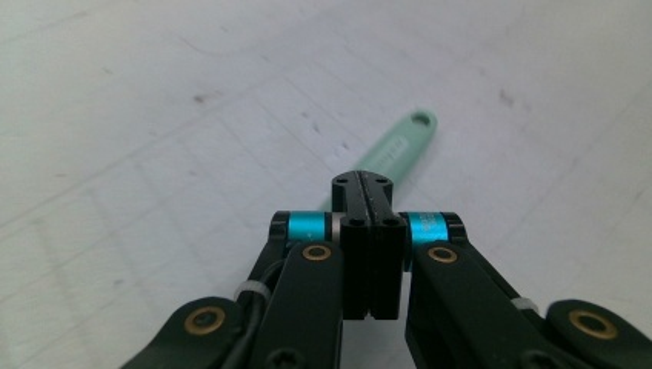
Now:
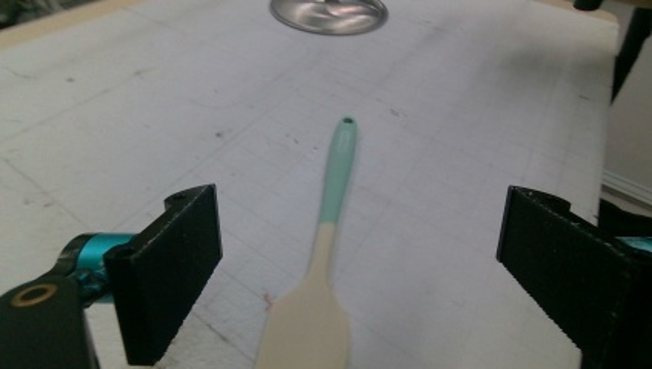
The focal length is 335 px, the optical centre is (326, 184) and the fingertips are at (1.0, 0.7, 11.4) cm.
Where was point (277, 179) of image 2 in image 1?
[260, 194]
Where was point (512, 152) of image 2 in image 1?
out of view
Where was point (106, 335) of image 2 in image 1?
out of view
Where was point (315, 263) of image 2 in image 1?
out of view
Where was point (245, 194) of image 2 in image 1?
[197, 215]
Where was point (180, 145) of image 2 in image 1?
[138, 108]
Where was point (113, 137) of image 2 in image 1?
[57, 83]
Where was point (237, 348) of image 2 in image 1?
out of view
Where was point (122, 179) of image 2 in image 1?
[36, 151]
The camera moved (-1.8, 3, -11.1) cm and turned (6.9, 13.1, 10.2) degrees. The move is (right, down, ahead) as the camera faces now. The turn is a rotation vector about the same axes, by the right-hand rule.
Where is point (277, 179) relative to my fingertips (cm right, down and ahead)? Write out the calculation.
Same point in image 1: (260, 194)
Lens distortion: small
Without the rotation = (260, 194) rotated by (-6.9, -13.1, -10.2) degrees = (181, 257)
Parallax in x = 181 - 277 = -96 px
Pixels from centre = 181 - 326 = -145 px
Depth = (focal length * move right - pixels from centre * move ahead) / parallax = (335 * (-1.8) - (-145) * (-11.1)) / (-96) = (-603 - 1609.5) / (-96) = -2212.5 / (-96) = 23.0 cm
Right of the camera = (x - centre x) * depth / focal length = (277 - 326) * 23.0 / 335 = -3.4 cm
Down from the camera = (y - centre y) * depth / focal length = (179 - 184) * 23.0 / 335 = -0.3 cm
Offset = (right, down, depth) - fingertips = (-3.4, -0.3, 23.0) - (1.0, 0.7, 11.4) = (-4.4, -1.0, 11.6) cm
If I closed now, would that point be between the fingertips? no
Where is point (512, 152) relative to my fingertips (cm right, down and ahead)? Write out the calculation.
Same point in image 1: out of view, so can't triangulate
Estimated depth: about 26.6 cm
Right of the camera = (x - centre x) * depth / focal length = (512 - 326) * 26.6 / 335 = 14.8 cm
Down from the camera = (y - centre y) * depth / focal length = (152 - 184) * 26.6 / 335 = -2.5 cm
Offset = (right, down, depth) - fingertips = (14.8, -2.5, 26.6) - (1.0, 0.7, 11.4) = (13.8, -3.2, 15.2) cm
If I closed now, would that point be between the fingertips? no
